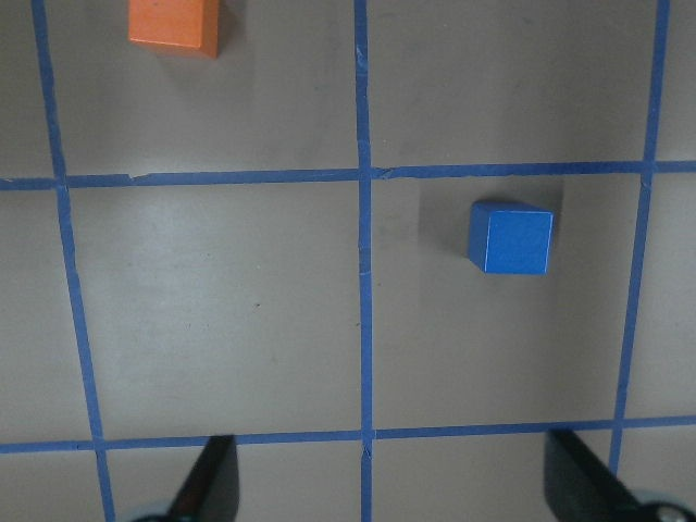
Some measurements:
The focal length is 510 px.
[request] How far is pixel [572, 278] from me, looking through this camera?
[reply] From where the picture was taken, pixel [572, 278] is about 17.4 inches away.
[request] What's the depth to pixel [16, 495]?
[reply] The image puts pixel [16, 495] at a depth of 18.4 inches.
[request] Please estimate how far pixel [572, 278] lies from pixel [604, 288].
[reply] Measured point to point, pixel [572, 278] and pixel [604, 288] are 1.2 inches apart.
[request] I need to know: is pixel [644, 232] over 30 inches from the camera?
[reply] No
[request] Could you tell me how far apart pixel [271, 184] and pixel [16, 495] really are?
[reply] The straight-line distance between pixel [271, 184] and pixel [16, 495] is 14.9 inches.
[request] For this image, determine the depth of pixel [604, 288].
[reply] Pixel [604, 288] has a depth from the camera of 17.5 inches.
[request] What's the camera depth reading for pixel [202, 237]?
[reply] Pixel [202, 237] has a depth from the camera of 16.5 inches.
